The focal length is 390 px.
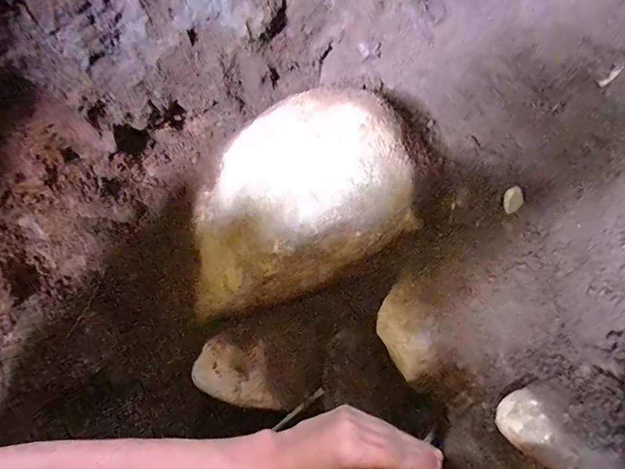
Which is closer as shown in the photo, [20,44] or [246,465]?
[246,465]

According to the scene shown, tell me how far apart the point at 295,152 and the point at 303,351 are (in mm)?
246

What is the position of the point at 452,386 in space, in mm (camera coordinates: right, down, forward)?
(142, 154, 399)

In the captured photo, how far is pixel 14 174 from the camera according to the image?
50.1 centimetres

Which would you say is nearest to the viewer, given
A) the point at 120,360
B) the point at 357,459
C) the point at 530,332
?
the point at 357,459

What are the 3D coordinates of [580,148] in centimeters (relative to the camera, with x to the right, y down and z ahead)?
(26.3, -8.4, 38.5)

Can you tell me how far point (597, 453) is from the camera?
31.6 cm

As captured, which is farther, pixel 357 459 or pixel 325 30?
pixel 325 30

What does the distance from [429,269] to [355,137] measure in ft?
0.552

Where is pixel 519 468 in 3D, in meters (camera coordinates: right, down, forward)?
(0.203, 0.229, 0.383)

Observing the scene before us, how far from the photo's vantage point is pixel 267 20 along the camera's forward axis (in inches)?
18.64

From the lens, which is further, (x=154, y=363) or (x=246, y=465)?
(x=154, y=363)

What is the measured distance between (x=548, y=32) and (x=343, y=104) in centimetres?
21.3

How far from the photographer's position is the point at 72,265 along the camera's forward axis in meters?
0.538

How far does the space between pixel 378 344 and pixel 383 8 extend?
41.2 centimetres

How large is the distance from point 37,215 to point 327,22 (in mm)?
457

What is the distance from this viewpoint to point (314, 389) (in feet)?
1.639

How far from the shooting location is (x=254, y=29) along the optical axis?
18.55 inches

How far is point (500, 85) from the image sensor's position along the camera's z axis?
44.8cm

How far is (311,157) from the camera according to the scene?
423 mm

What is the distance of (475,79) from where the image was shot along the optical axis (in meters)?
0.465

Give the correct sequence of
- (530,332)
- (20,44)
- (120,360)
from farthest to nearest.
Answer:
(120,360)
(20,44)
(530,332)

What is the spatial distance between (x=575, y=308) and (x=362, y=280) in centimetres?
22.4
